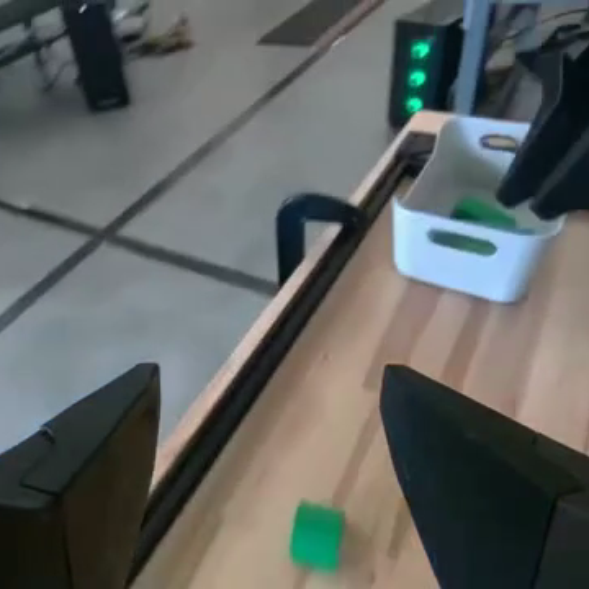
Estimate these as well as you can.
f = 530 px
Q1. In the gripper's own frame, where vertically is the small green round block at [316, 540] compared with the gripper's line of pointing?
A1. 20 cm down

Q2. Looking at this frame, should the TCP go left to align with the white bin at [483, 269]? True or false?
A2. false

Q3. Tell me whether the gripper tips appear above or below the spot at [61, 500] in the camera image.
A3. above

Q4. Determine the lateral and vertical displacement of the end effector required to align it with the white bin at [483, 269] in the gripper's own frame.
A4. 21 cm right, 8 cm down

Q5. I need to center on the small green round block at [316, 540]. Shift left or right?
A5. right

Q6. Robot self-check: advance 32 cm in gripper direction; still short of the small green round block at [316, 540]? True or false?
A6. false

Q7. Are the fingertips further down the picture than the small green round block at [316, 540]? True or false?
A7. false

